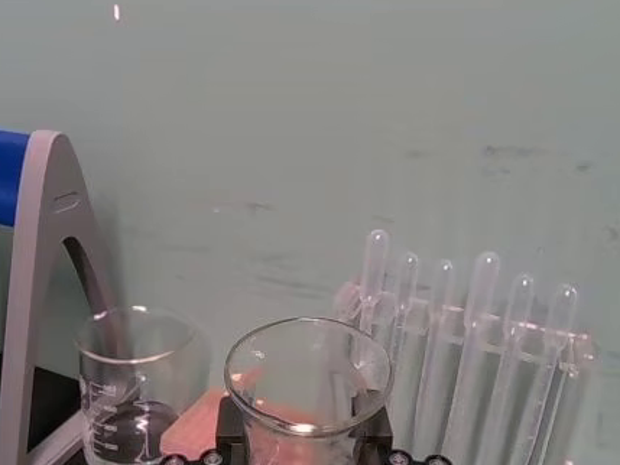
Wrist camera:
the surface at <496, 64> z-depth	36 cm
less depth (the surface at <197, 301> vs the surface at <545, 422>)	the surface at <545, 422>
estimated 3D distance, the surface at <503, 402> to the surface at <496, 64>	24 cm
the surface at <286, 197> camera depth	44 cm
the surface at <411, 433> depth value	46 cm
